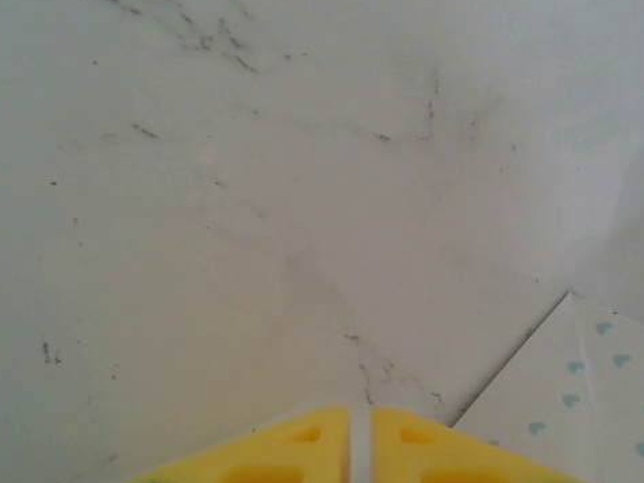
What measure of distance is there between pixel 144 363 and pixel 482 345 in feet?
0.246

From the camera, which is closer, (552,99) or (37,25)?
(37,25)

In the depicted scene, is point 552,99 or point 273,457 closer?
point 273,457

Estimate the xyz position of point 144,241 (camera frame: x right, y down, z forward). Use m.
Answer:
(-0.026, 0.000, 0.079)

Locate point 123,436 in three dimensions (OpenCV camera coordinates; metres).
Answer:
(-0.032, 0.032, 0.085)

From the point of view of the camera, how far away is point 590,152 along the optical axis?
119 millimetres

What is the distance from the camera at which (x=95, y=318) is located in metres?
0.079

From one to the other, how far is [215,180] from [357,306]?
0.037m

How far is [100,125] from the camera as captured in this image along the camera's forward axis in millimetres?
72

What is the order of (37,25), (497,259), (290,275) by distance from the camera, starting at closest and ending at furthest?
(37,25), (290,275), (497,259)

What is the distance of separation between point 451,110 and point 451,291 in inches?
1.47

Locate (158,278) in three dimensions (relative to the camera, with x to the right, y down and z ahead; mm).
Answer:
(-25, 6, 81)

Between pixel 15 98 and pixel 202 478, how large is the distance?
5.3 centimetres

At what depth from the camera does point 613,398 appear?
4.10 inches

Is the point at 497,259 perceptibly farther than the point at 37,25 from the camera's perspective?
Yes

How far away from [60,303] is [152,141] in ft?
0.086

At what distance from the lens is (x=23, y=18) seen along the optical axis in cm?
6.6

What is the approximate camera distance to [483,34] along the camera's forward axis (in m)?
0.097

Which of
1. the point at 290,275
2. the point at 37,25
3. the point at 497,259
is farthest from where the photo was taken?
the point at 497,259

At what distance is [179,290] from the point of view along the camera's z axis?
0.083 metres

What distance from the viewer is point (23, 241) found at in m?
0.072

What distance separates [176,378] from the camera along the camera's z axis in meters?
0.087
